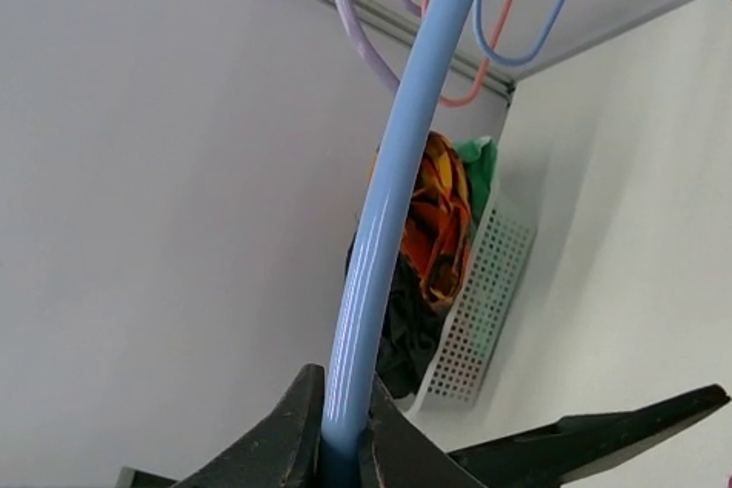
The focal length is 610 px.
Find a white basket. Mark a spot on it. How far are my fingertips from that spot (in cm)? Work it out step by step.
Where the fingertips would meet: at (338, 368), depth ~ 14.9 cm
White basket: at (502, 244), depth ~ 78.8 cm
Forward = object depth - fingertip depth = 78.8 - 14.9 = 63.9 cm
Right of the fingertips ~ 19.8 cm
Down from the fingertips ~ -7.6 cm
Straight-line distance = sqrt(forward**2 + right**2 + down**2) = sqrt(63.9**2 + 19.8**2 + (-7.6)**2) = 67.3 cm
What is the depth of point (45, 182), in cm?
85.0
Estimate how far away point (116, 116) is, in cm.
87.8
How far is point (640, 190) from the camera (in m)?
0.670
